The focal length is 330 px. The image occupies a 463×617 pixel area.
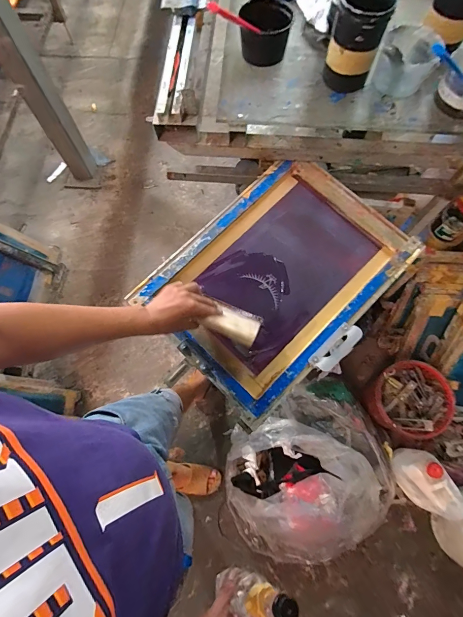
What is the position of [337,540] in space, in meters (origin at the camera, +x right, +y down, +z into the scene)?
(0.333, 0.726, 1.027)

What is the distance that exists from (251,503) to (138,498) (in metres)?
0.900

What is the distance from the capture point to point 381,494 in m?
1.031

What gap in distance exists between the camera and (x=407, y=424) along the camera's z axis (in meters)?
1.079

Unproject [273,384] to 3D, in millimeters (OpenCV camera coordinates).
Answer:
(87, 158, 682)

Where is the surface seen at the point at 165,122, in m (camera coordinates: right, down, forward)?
(-0.147, -0.413, 0.726)

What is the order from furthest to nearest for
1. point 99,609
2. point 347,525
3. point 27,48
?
1. point 27,48
2. point 347,525
3. point 99,609

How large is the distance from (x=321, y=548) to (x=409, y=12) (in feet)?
5.043

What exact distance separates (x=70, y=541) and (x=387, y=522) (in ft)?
4.124

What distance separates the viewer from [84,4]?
2064 millimetres

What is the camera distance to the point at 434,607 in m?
1.052

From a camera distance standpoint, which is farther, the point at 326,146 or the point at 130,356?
the point at 130,356

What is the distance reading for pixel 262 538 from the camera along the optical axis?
113.4 centimetres

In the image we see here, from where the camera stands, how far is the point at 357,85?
73.9 centimetres

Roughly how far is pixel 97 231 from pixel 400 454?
5.207ft

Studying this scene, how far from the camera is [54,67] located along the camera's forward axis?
6.000 feet

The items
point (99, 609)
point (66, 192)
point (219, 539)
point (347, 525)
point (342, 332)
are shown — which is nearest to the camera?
point (99, 609)

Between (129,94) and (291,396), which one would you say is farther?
(129,94)

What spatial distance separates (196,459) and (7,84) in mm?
2171

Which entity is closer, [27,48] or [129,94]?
[27,48]

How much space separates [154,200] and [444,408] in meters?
1.480

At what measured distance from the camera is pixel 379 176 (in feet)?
2.559

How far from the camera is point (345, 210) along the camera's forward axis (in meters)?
0.773
